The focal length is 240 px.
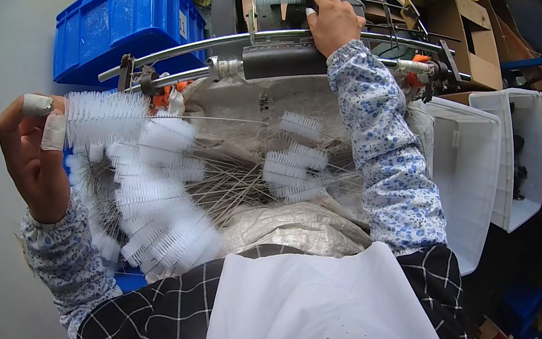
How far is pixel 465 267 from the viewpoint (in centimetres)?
63.7

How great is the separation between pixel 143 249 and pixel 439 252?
16.36 inches

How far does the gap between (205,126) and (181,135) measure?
10.5 centimetres

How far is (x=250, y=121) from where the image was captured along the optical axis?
1.413 ft

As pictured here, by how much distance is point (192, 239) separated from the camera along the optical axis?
0.322m

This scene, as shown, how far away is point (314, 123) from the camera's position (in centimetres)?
43.2

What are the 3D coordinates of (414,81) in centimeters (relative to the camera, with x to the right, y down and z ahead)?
(27.9, -18.4, 38.3)

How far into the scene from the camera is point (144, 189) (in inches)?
13.23

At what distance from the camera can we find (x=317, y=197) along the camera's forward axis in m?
0.420

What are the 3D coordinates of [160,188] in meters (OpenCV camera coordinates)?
(-0.173, 0.026, 0.341)

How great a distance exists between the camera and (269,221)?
370 mm

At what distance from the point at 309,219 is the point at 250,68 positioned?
0.245m

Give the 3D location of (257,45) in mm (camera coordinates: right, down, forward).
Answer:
(-22, -180, 307)

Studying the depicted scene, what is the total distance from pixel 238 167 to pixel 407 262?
13.30 inches

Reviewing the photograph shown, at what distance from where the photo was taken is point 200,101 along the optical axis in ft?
1.351

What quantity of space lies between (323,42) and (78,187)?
2.482ft

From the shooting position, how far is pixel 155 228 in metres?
0.333
